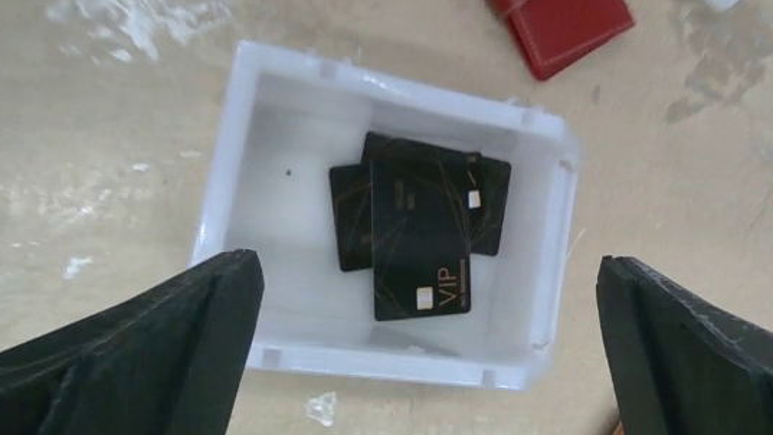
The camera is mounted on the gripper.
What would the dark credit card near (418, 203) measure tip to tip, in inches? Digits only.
3.2
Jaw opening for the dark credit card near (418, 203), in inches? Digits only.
2.0
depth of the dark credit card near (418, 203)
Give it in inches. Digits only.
12.9
